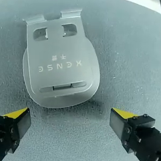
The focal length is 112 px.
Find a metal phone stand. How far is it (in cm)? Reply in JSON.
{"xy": [61, 65], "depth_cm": 10.4}
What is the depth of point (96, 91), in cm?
12.5
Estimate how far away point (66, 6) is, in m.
0.134
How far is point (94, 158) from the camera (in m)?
0.116
